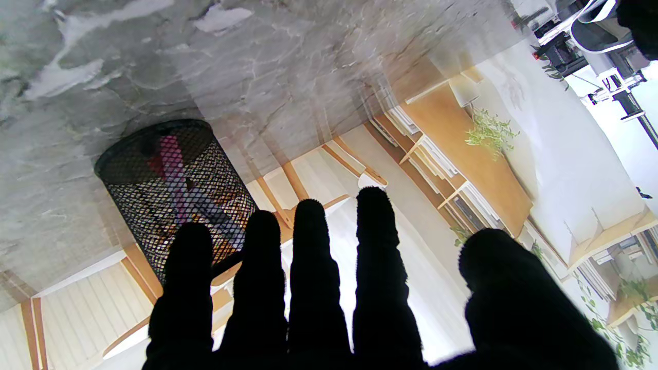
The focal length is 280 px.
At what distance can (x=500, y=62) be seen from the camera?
2.467 feet

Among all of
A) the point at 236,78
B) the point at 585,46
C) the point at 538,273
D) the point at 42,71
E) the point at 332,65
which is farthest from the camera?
the point at 585,46

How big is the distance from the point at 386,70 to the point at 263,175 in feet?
0.871

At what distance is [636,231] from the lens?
71.3cm

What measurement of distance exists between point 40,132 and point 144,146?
0.049m

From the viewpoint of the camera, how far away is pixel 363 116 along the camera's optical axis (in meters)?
0.510

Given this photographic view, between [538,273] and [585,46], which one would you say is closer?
[538,273]

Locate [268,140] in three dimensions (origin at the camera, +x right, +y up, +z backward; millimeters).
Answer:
(-62, 54, -324)

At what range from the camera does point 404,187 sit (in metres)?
0.533

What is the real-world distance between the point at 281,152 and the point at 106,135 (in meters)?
0.274

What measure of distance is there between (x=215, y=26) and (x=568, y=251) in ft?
2.664

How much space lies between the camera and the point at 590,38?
4.493 feet

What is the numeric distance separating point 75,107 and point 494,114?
79.4 centimetres

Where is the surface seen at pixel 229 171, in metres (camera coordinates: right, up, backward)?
(-0.067, 0.012, -0.203)

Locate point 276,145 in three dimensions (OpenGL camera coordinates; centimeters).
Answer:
(-6.0, 5.5, -37.0)

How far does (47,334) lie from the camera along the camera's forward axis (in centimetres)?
36.3

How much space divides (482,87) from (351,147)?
16.41 inches

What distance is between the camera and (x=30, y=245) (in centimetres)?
22.3

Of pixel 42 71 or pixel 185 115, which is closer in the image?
pixel 42 71

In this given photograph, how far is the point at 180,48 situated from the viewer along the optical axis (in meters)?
0.127

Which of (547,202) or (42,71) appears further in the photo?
(547,202)

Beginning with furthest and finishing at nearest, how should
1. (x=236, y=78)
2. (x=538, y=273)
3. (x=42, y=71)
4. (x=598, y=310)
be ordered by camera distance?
(x=598, y=310)
(x=236, y=78)
(x=42, y=71)
(x=538, y=273)

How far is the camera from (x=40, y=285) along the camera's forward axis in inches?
13.48
